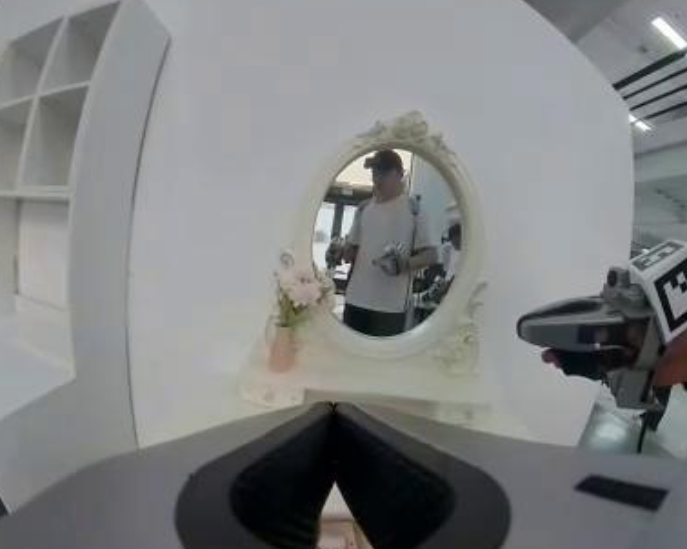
**Question:** Which sits in front relative to the camera, point (591, 324) or point (489, 393)? Return JSON.
**Answer:** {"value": "point (591, 324)"}

**Question:** Point (162, 182) — depth? Give it in mm. Return JSON.
**Answer:** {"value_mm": 761}

**Question:** In the actual world, point (489, 393) is how far from point (202, 95)? Give it in mm. Return JSON.
**Answer:** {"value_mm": 1382}

**Question:** Find the depth of point (108, 311). Give it in mm. Return JSON.
**Answer:** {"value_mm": 708}

**Question:** please estimate depth for point (184, 68)
Give it in mm. Return JSON.
**Answer:** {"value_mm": 718}

**Question:** What's the as-the-crow-flies distance from point (108, 311) to point (162, 182)? Give it in mm. Return JSON.
**Answer:** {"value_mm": 451}

